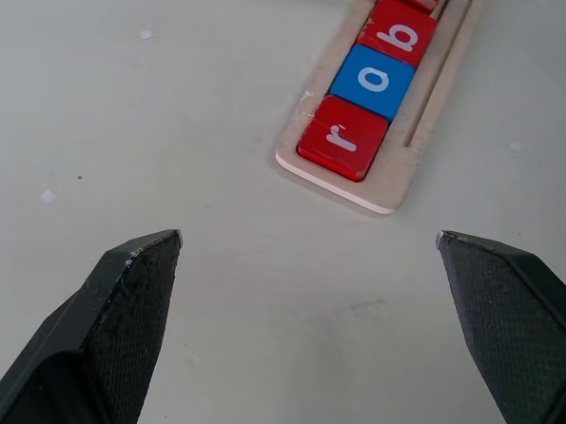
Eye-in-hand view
Operator: Estimate the distance between the camera and point (195, 175). Report lengths in centimetres.
Robot: 15.7 cm.
Operator: Please tell me the depth of point (129, 299) as seen from the camera. Report lengths in centimetres.
Robot: 6.9 cm.
Operator: Need depth of point (377, 69) from the camera. Report lengths in centimetres.
Robot: 17.5 cm.
Operator: quick check: point (170, 200) or point (58, 324) closer to cam?
Robot: Point (58, 324).
Operator: From point (58, 324), how far is point (461, 102)? Report lengths in centimetres.
Robot: 17.7 cm.
Operator: Need depth of point (471, 224) from the camera. Report lengths in centimetres.
Robot: 15.4 cm.
Operator: If I'm looking through this camera, how far away is point (461, 102)? Report lengths in centimetres.
Robot: 17.2 cm.
Operator: Can you measure point (377, 69) to point (195, 175)? Report lengths in centimetres.
Robot: 9.7 cm.
